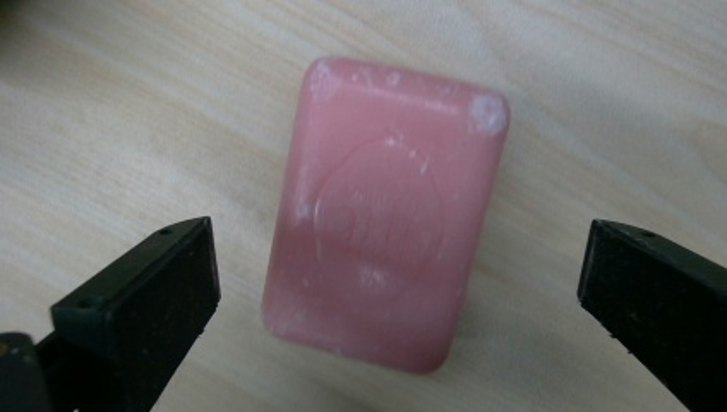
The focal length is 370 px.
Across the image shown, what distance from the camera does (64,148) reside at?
0.13m

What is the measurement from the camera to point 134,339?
60 millimetres

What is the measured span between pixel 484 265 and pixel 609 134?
5.5 cm

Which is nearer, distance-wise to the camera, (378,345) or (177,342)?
(177,342)

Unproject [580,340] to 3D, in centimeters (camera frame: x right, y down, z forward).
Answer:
(7.2, 4.4, 12.3)

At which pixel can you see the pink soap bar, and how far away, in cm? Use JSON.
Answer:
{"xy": [384, 210], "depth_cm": 9.2}

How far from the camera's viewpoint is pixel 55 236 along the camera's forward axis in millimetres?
132

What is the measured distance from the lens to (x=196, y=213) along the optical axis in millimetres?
127

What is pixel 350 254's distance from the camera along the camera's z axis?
94 millimetres

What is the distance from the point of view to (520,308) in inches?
4.83

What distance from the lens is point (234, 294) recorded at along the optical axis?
0.426ft

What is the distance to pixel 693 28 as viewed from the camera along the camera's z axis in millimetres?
108

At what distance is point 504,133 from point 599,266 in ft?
0.12

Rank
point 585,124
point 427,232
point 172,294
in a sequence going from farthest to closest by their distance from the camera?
point 585,124, point 427,232, point 172,294

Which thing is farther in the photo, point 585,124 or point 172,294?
point 585,124

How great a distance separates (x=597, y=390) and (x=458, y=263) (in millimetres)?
80

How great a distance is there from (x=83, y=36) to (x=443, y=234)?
132 millimetres

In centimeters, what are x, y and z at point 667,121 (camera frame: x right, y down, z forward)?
(9.2, -2.6, 11.2)
